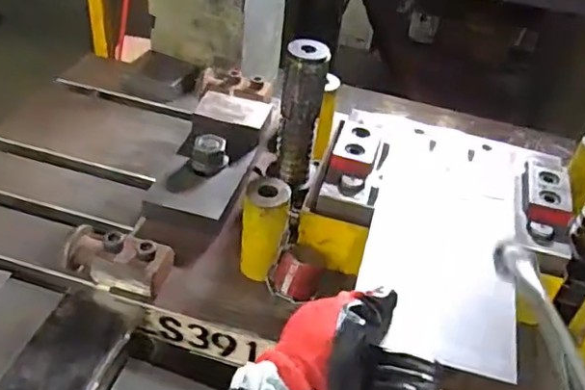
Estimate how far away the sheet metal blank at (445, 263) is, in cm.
49.8
